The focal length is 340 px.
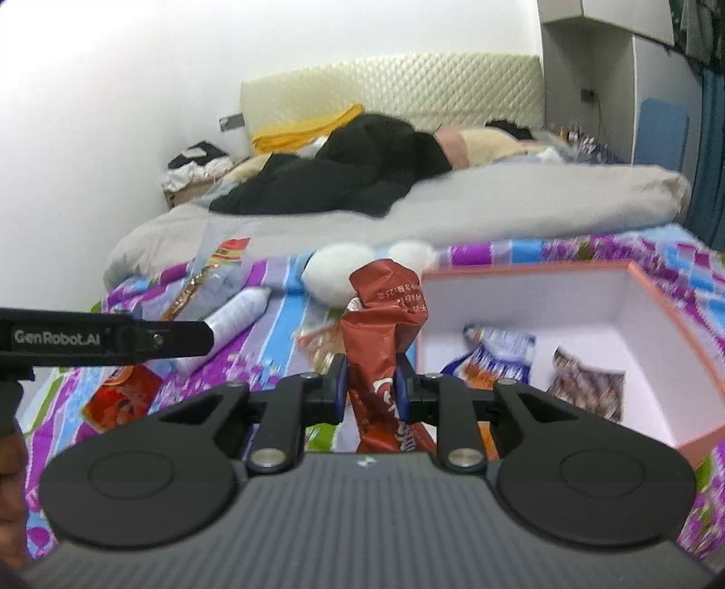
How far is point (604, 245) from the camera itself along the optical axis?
0.550 metres

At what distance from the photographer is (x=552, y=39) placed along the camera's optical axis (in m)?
1.430

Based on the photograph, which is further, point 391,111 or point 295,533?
point 391,111

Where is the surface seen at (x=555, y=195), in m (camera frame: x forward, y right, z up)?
(0.745, 0.482, 0.218)

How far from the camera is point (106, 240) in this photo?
119.5 cm

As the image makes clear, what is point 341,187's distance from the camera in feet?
2.752

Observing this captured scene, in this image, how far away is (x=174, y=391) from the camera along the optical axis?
17.81 inches

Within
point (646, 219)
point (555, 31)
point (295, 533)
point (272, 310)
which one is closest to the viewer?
point (295, 533)

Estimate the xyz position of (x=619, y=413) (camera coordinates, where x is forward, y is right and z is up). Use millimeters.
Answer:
(294, 300, -159)

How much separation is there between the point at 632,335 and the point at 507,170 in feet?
2.206

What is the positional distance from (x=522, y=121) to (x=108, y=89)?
7.555 feet

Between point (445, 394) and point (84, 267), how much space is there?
1.559 m

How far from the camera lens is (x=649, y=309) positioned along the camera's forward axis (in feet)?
1.124

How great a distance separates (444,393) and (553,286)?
0.426m

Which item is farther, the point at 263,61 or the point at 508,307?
the point at 263,61

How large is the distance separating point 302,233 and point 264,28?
1.671 m

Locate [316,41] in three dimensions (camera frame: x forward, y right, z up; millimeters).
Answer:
(1595, -299, 1396)

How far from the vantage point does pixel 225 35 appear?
5.064 feet

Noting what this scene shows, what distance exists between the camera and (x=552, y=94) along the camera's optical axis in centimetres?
163.1

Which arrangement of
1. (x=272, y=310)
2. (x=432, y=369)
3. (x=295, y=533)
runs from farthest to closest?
(x=272, y=310), (x=432, y=369), (x=295, y=533)

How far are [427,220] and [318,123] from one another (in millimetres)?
1272

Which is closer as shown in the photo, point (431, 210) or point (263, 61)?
point (431, 210)

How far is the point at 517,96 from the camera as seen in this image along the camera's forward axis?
1.645 metres
